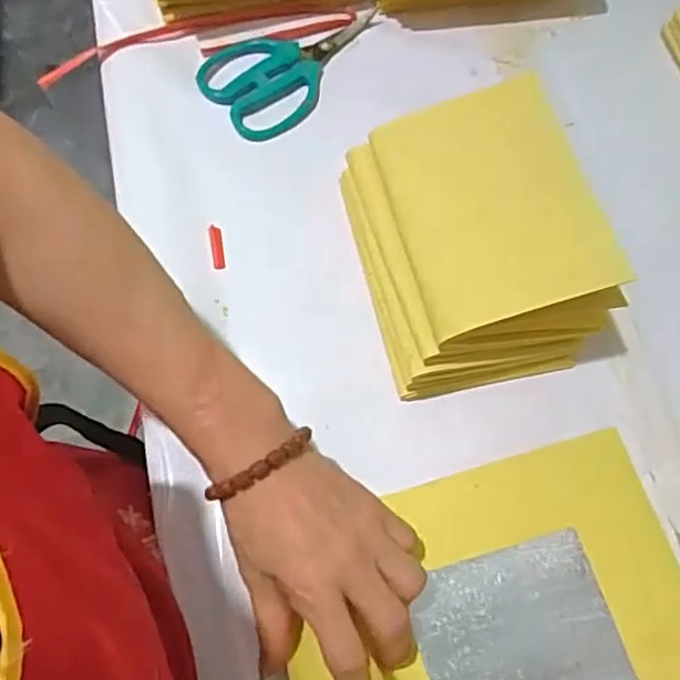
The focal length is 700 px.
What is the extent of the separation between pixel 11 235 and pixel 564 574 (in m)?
0.33

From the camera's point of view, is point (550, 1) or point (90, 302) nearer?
point (90, 302)

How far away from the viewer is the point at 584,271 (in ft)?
1.24

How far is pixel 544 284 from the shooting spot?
381 mm

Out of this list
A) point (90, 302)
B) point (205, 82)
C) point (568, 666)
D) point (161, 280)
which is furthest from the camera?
point (205, 82)

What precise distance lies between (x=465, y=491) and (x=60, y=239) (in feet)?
0.84

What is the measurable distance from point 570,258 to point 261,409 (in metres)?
0.18

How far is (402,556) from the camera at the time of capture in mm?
358

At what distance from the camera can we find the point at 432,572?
0.39 m

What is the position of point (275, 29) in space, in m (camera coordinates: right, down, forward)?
(-0.051, -0.245, 0.556)

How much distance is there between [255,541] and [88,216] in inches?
6.61

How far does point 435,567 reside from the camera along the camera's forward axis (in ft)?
1.29

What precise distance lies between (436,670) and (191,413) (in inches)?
7.42

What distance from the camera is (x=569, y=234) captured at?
0.39 metres

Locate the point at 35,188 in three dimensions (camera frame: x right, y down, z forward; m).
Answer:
(-0.129, -0.064, 0.299)

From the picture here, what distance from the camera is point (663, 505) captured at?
1.387 ft

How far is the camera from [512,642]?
0.38m

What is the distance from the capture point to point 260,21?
561 mm

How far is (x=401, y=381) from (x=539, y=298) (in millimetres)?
100

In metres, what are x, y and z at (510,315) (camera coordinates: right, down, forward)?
(0.093, -0.014, 0.383)

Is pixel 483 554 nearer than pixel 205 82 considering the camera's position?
Yes

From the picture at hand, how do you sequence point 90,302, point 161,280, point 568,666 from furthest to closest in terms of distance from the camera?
point 568,666, point 161,280, point 90,302
